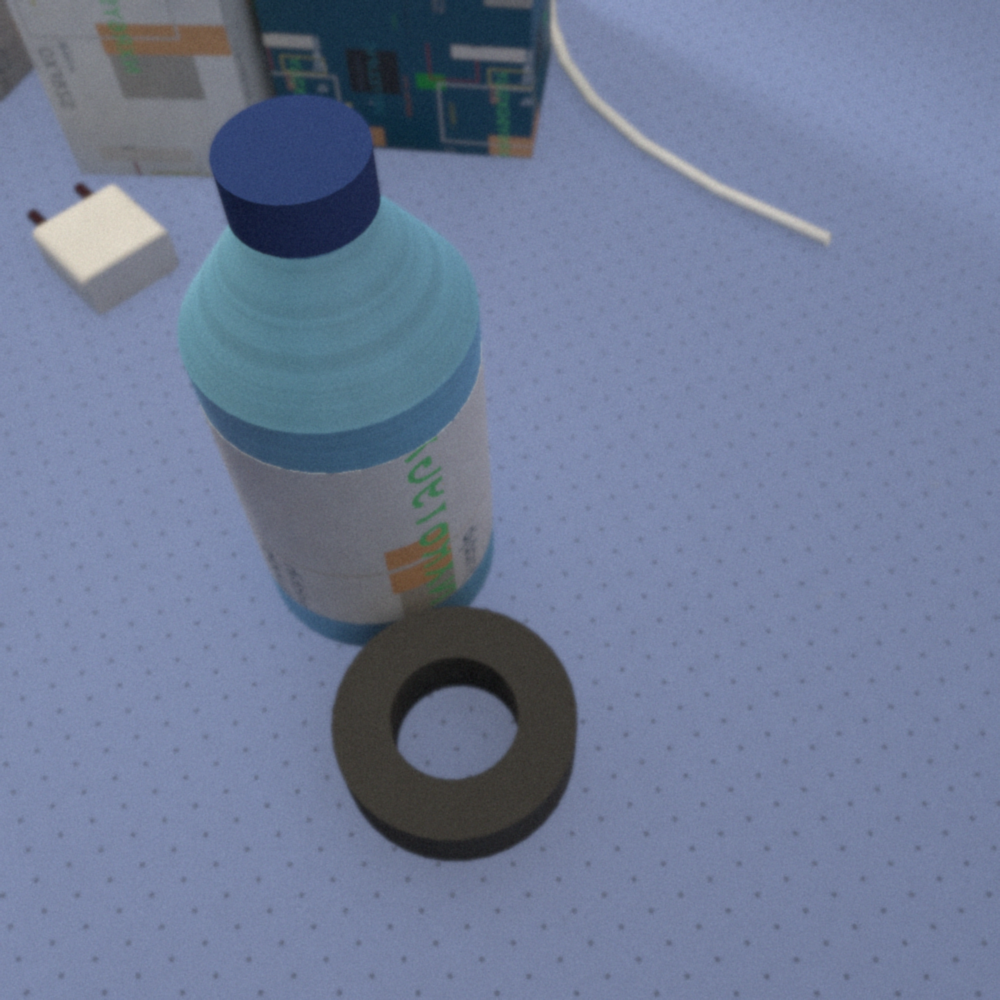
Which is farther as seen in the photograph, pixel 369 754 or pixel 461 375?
pixel 369 754

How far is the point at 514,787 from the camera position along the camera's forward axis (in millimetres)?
269

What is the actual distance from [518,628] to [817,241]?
186 millimetres

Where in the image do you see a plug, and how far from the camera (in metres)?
[105, 247], 0.371 metres

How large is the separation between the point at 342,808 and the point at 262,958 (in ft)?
0.13

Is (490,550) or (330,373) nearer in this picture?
(330,373)

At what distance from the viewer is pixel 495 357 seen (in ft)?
1.20

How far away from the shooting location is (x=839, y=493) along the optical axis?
0.33m

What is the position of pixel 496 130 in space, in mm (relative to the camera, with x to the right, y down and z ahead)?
(-1, -133, 405)

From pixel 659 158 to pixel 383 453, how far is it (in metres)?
0.22

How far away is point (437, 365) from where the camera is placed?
0.756ft

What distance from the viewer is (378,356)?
223mm

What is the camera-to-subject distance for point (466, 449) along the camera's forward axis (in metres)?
0.26

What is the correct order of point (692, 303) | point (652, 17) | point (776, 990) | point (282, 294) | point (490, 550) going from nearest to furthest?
point (282, 294)
point (776, 990)
point (490, 550)
point (692, 303)
point (652, 17)

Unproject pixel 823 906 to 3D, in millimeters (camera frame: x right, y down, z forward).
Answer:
(78, 98, 271)

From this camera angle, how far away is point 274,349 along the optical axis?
0.722 feet

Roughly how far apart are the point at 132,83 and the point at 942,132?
0.953ft

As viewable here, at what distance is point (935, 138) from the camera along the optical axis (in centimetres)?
41.5
